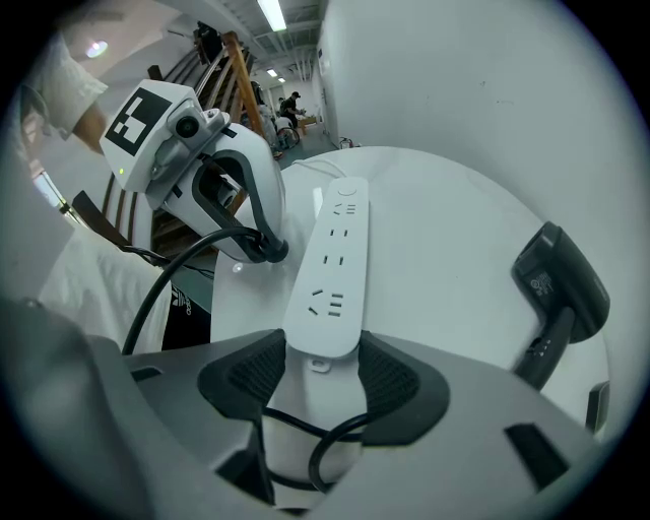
**What is the distance between the camera and the point at 252,345 (cm)? Round it. Answer in JSON.**
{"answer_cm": 6}

**What's the depth of the point at 288,274 in this frame (cm)? Round it. Answer in JSON.**
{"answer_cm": 16}

**I want to know how far the point at 258,241 is from the camera. [cm] Round it. Answer in JSON.**
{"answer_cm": 11}

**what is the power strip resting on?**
a white round-edged table

**Checking: how far is the power strip at 332,260 from my camera right now (cm)? Round it. Answer in JSON.**
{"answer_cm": 11}

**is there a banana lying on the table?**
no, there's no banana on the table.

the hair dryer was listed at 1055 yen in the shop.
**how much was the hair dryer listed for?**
1055 yen

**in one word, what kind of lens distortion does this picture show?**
fisheye

